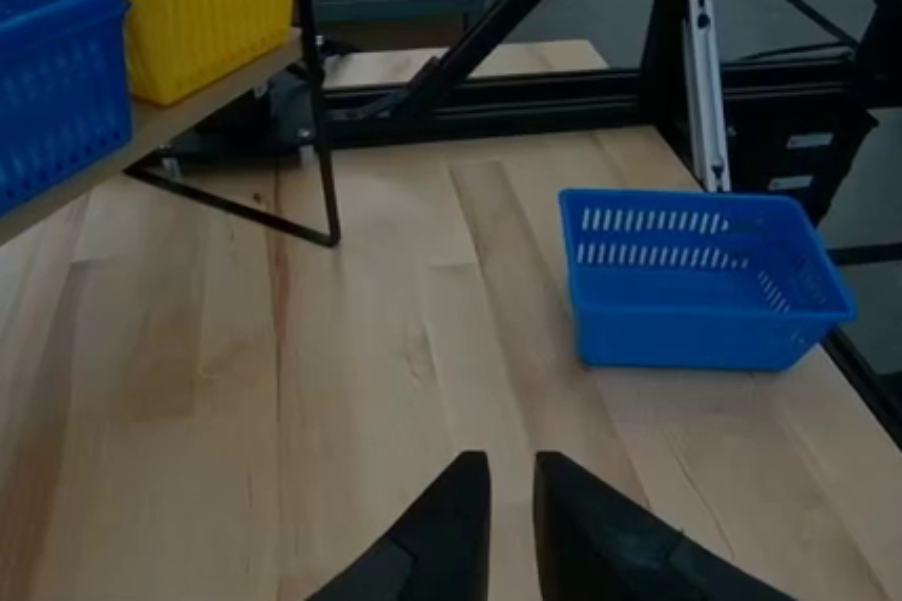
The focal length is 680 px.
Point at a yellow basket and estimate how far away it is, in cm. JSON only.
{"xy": [205, 28], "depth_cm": 31.4}
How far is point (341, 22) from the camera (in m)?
2.020
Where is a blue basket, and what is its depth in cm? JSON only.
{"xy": [709, 291], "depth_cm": 45.4}
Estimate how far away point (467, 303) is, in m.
0.443
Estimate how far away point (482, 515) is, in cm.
8.3
